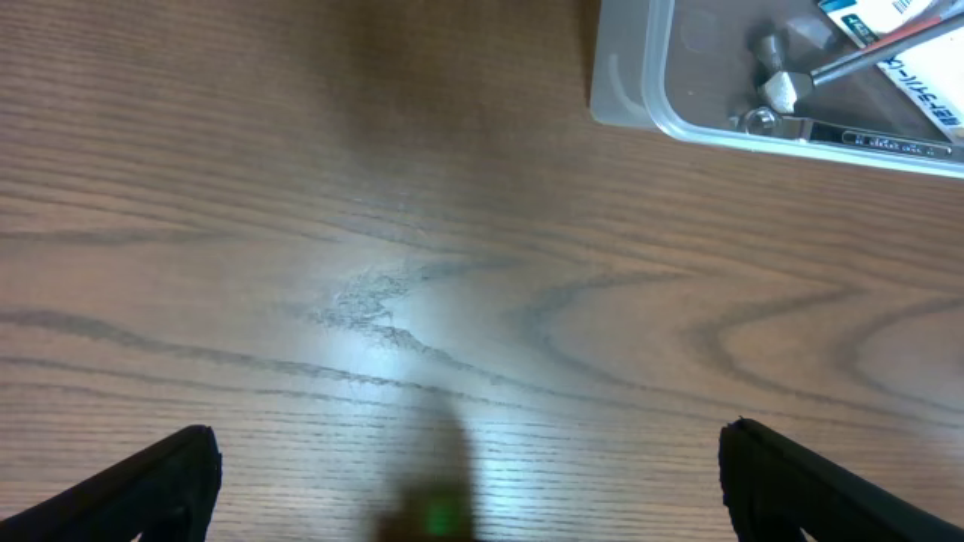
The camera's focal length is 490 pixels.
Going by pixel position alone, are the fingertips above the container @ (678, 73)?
No.
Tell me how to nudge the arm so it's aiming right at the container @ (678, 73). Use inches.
right: 4.0; up: 2.1
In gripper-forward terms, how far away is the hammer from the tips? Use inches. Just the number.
7.9
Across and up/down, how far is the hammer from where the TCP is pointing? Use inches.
right: 6.3; up: 1.8
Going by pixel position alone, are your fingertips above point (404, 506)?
Yes.
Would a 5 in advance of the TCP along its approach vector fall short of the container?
Yes.
